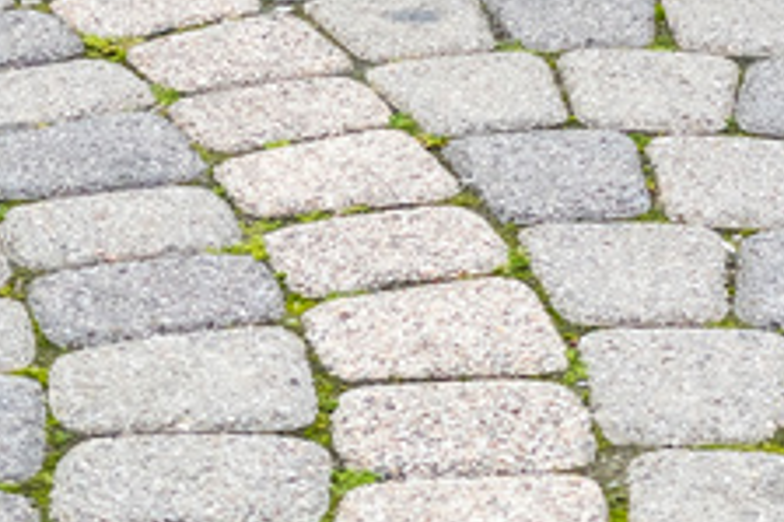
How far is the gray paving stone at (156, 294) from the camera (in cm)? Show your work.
Endpoints: (32, 312), (275, 280)
True size ≈ 36.0 cm
Apparent size = √((275 − 32)² + (312 − 280)²) = 245 px
Focal length ≈ 2310 px
Depth = focal length × true size ÷ apparent size = 2310 × 36.0 ÷ 245 = 339.4 cm
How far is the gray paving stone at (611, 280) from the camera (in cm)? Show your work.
Endpoints: (533, 274), (726, 271)
True size ≈ 29.2 cm
Apparent size = √((726 − 533)² + (274 − 271)²) = 193 px
Depth = focal length × true size ÷ apparent size = 2310 × 29.2 ÷ 193 = 349.5 cm
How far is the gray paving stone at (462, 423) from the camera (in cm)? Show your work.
Endpoints: (332, 433), (591, 424)
True size ≈ 34.9 cm
Apparent size = √((591 − 332)² + (433 − 424)²) = 259 px
Depth = focal length × true size ÷ apparent size = 2310 × 34.9 ÷ 259 = 311.3 cm
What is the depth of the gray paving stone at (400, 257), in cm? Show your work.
Endpoints: (272, 266), (498, 234)
True size ≈ 34.9 cm
Apparent size = √((498 − 272)² + (266 − 234)²) = 228 px
Depth = focal length × true size ÷ apparent size = 2310 × 34.9 ÷ 228 = 353.6 cm
